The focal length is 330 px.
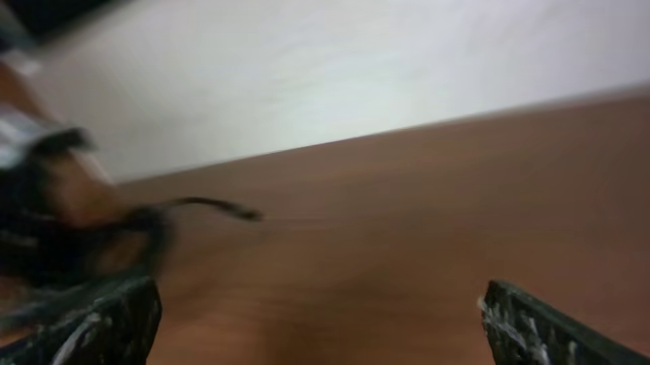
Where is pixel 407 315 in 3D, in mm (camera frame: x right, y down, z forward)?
(73, 116, 282)

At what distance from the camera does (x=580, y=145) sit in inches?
14.90

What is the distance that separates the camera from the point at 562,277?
10.12 inches

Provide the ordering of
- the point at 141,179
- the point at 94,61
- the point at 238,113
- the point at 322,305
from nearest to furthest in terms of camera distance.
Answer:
the point at 322,305
the point at 238,113
the point at 94,61
the point at 141,179

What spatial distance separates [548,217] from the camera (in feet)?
1.017

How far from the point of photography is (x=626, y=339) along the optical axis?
8.20 inches

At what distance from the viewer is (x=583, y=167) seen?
347mm

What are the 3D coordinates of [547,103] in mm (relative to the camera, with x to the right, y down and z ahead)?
(333, -114, 483)

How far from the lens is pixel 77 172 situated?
0.941 m

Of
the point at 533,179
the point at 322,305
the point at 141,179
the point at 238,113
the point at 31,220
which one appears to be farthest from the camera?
the point at 141,179

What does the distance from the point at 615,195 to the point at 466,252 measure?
0.145 m

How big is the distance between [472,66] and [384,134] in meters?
0.182

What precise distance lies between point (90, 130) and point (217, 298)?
798 millimetres

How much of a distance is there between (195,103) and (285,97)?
0.232 m

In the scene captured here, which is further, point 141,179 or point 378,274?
point 141,179

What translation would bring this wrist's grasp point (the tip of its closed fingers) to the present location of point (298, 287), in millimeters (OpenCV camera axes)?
(-27, 82, 268)

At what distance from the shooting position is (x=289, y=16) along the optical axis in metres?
0.572

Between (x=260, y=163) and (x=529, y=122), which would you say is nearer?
(x=529, y=122)

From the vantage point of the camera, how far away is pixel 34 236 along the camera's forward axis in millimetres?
231

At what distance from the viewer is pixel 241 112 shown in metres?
0.721

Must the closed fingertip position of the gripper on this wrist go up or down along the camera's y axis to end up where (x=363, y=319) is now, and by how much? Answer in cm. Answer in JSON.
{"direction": "down", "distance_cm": 9.0}

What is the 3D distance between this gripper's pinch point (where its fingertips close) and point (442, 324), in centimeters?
21.0

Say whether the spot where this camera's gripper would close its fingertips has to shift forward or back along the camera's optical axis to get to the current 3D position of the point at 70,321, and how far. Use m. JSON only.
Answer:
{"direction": "back", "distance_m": 0.028}

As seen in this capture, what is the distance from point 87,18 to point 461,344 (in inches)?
37.95

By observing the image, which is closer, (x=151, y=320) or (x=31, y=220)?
(x=151, y=320)

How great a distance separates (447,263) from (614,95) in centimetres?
35.2

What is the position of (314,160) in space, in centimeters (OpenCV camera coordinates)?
(-1.6, -3.9, 63.8)
